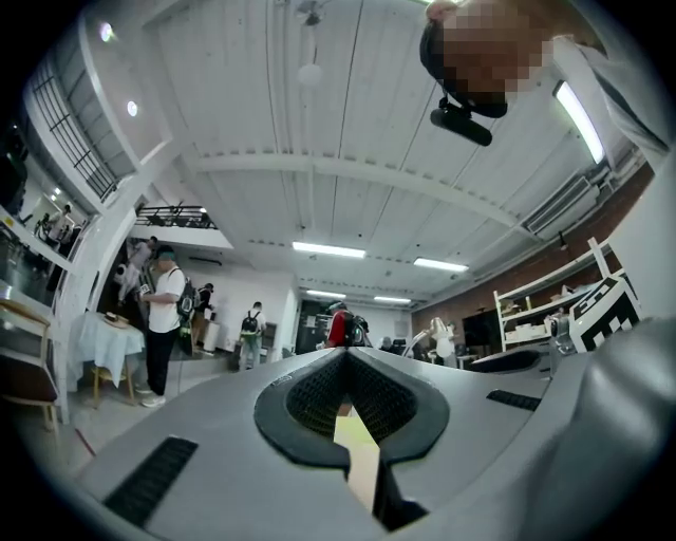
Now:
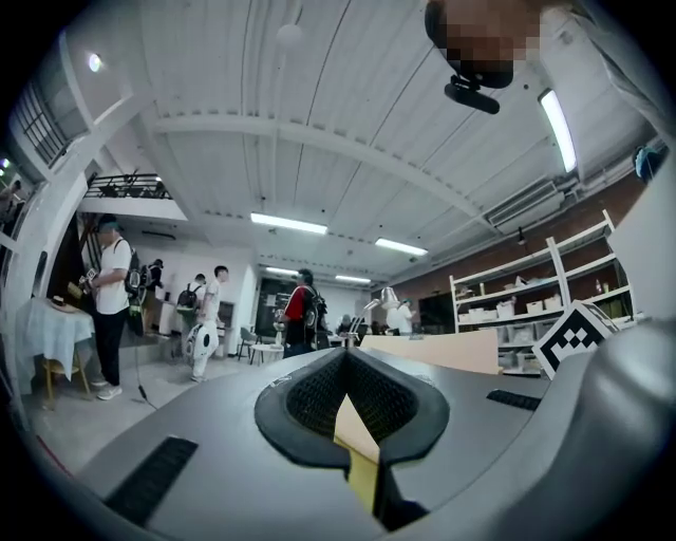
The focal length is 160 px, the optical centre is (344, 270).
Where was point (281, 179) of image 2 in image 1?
[319, 209]
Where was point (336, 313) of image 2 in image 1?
[376, 334]
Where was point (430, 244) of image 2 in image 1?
[470, 259]
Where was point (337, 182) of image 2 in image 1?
[372, 207]
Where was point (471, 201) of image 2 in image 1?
[507, 210]
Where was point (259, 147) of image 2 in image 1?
[296, 182]
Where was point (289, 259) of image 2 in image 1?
[329, 282]
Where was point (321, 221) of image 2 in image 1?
[359, 246]
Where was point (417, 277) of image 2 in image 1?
[459, 294]
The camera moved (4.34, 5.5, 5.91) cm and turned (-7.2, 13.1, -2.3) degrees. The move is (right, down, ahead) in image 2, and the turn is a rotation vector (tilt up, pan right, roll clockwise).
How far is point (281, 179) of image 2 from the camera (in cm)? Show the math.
In image 1: (319, 209)
Lens distortion: too large to triangulate
Depth by eye ≈ 202.6 cm
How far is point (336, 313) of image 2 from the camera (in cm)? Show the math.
In image 1: (376, 334)
Lens distortion: small
Corrected for the turn = (376, 334) rotated by (7.2, -13.1, 2.3) degrees = (336, 311)
Disparity in y = 311 - 313 = -2 px, too small to triangulate
Depth by eye ≈ 551.5 cm
